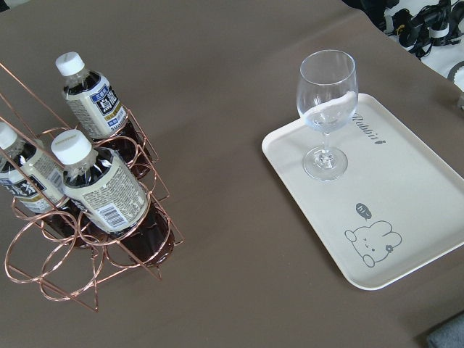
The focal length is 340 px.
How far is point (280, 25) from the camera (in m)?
0.80
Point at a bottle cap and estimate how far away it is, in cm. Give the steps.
Location: (71, 146)
Edges: (58, 157), (84, 135)
Size in the image = √((84 - 58)² + (157 - 135)²) = 34 px
Actual size ≈ 3.2 cm
Distance = focal length × actual size / size in the image = 340 × 3.2 / 34 = 32.0 cm
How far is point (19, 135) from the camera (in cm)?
35.1
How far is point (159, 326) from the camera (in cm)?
46.3
